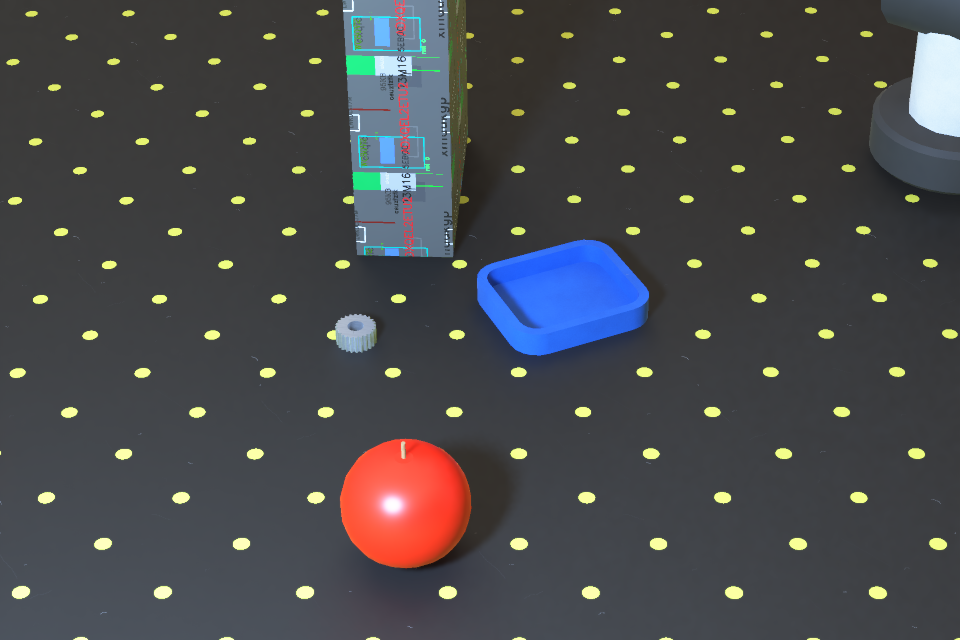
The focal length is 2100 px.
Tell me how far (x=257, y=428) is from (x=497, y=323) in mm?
177

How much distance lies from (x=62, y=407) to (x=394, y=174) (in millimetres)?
265

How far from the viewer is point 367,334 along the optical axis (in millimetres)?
1329

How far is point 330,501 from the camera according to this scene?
121.9cm

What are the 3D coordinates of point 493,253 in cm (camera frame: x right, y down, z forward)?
(0.9, -4.5, 142.0)

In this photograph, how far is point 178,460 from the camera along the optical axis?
125.0 centimetres

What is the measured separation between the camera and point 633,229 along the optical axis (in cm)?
144.1

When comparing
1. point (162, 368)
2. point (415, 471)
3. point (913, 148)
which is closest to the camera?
point (415, 471)

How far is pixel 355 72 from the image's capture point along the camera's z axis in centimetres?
133.4

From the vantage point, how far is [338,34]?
1667mm

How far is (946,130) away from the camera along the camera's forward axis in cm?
146.7

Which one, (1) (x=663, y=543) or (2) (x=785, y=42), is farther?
(2) (x=785, y=42)

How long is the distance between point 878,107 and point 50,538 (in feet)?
2.202

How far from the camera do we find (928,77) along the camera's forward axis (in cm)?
145.6

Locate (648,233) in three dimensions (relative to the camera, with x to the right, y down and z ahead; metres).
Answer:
(0.116, -0.059, 1.437)

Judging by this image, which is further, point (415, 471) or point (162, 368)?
point (162, 368)

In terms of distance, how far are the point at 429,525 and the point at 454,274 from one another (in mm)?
302
